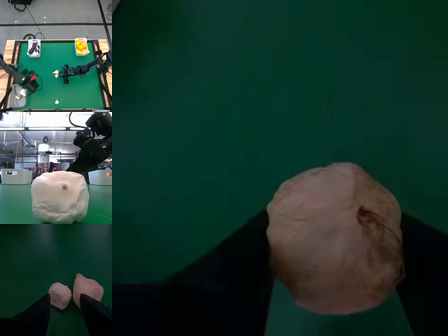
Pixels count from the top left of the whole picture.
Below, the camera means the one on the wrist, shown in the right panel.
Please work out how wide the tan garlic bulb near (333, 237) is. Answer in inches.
Somewhere near 1.5 in.
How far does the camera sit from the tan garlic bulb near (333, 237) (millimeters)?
I'd estimate 78 mm.
